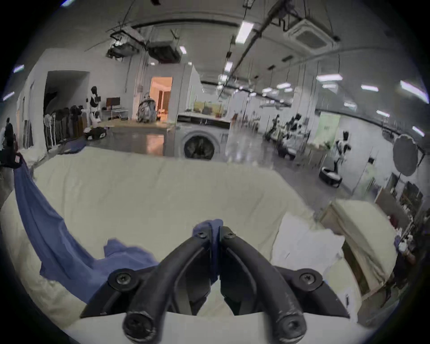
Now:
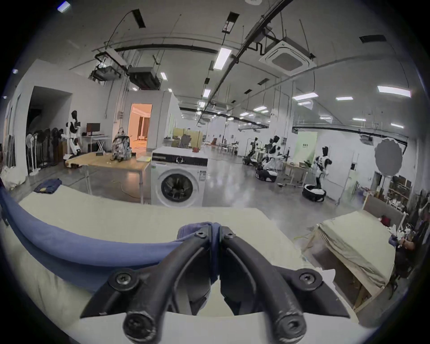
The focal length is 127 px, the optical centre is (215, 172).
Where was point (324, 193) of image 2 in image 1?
[340, 179]
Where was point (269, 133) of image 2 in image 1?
[291, 112]
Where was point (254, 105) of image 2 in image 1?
[277, 82]
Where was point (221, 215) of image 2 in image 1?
[241, 169]
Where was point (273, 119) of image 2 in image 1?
[296, 98]
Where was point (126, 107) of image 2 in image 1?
[146, 81]
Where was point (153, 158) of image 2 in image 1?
[178, 120]
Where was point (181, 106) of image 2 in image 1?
[202, 80]
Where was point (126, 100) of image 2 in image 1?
[145, 74]
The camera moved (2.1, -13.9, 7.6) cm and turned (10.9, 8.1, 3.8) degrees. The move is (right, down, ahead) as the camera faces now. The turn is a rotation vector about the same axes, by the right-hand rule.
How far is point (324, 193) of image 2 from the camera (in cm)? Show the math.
In image 1: (340, 179)
Lens distortion: too large to triangulate
Estimated depth ≈ 266.8 cm
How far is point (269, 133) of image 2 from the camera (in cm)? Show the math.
In image 1: (291, 112)
Lens distortion: too large to triangulate
Estimated depth ≈ 625.9 cm
